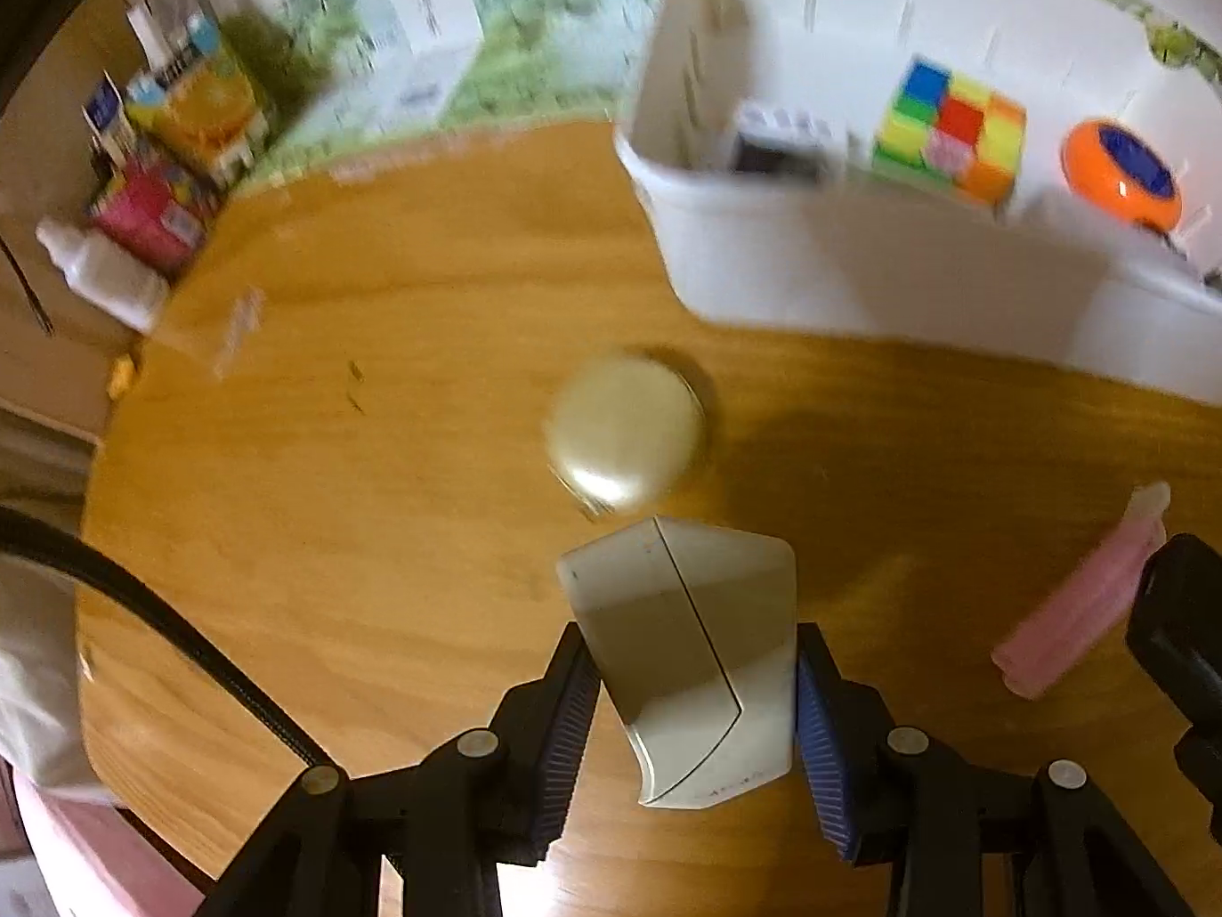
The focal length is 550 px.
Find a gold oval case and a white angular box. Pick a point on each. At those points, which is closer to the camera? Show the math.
Gold oval case: pixel (625, 431), depth ≈ 16.1 cm
White angular box: pixel (687, 645), depth ≈ 10.2 cm
Depths: 10.2 < 16.1
Answer: white angular box
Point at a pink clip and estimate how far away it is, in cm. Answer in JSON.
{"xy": [1079, 609], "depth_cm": 15.6}
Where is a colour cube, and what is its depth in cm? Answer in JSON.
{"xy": [954, 133], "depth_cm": 17.0}
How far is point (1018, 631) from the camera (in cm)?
15.6
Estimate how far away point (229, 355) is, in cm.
19.7
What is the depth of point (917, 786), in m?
0.064
